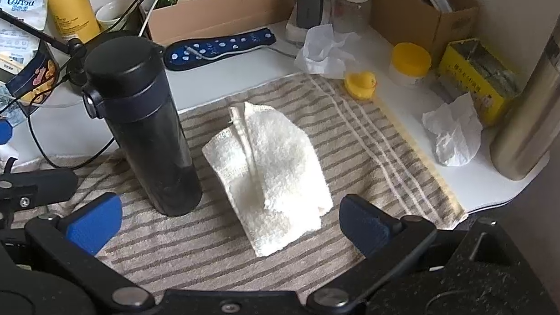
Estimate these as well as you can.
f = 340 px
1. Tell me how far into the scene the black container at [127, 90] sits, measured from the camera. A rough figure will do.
24 centimeters
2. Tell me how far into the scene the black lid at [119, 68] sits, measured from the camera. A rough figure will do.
23 centimeters
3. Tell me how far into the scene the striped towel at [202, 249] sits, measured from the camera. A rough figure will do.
35 centimeters
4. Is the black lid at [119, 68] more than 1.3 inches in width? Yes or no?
Yes
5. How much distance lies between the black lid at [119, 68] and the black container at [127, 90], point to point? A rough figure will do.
2 centimeters
